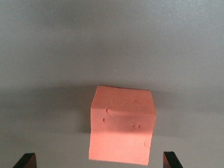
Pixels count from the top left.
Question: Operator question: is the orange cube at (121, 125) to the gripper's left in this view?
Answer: No

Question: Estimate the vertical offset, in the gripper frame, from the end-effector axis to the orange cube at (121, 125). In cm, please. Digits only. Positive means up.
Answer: 0.6

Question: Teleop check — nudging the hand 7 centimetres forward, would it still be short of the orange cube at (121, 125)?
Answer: No

